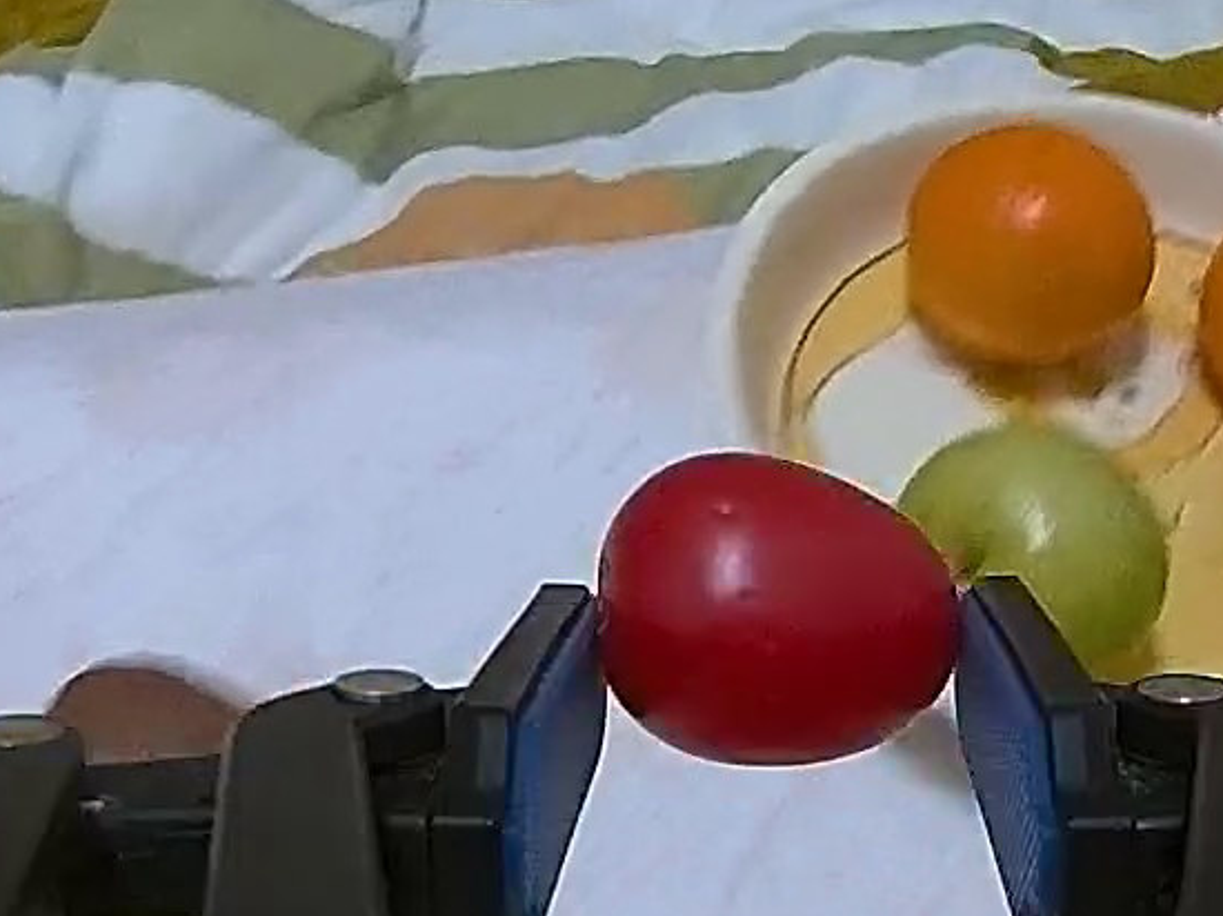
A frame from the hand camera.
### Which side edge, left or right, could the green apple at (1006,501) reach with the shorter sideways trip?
right

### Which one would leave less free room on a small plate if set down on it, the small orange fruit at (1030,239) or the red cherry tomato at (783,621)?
the small orange fruit

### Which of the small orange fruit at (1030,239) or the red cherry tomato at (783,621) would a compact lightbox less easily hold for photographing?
the small orange fruit

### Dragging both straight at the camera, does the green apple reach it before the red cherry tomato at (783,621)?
no

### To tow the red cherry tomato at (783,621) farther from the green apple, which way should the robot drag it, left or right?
left

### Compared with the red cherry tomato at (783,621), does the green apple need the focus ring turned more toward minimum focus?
no

